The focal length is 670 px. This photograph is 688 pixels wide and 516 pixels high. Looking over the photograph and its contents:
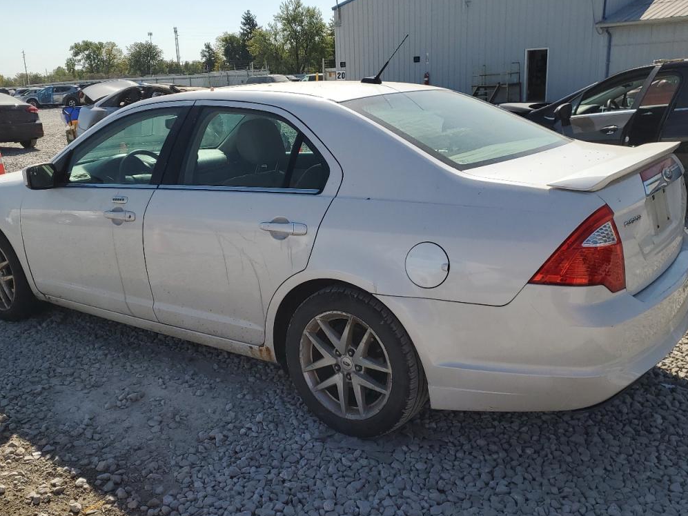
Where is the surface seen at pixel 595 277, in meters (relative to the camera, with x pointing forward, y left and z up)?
(2.61, -0.98, -0.08)

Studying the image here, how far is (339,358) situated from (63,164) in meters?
2.44

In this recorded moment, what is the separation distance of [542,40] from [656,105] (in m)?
15.9

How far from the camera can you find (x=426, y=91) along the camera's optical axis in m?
3.94

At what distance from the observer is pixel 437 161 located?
2.98 m

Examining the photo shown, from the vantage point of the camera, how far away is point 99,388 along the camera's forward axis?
3.92m

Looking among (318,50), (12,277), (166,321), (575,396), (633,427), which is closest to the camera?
(575,396)

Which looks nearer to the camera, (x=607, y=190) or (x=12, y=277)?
(x=607, y=190)

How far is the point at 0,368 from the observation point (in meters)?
4.23

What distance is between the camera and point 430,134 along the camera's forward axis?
3.27 m

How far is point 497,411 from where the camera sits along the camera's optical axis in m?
2.94

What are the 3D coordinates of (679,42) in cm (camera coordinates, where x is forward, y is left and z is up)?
(1974, -971, 624)

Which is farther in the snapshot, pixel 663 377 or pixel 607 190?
pixel 663 377

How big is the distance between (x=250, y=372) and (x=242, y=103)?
1595 millimetres

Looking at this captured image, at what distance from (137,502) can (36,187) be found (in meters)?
2.34

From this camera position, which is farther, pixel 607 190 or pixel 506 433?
pixel 506 433

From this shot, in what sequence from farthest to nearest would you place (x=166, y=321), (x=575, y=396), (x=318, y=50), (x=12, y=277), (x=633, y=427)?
(x=318, y=50)
(x=12, y=277)
(x=166, y=321)
(x=633, y=427)
(x=575, y=396)

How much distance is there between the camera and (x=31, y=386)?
13.0 ft

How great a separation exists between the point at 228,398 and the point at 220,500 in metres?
0.92

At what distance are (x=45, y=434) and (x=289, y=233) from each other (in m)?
1.69

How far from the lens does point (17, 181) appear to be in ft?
15.3

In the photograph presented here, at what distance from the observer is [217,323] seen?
3.61 metres

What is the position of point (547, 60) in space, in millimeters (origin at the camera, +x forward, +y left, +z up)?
(22036, -6612, 6419)
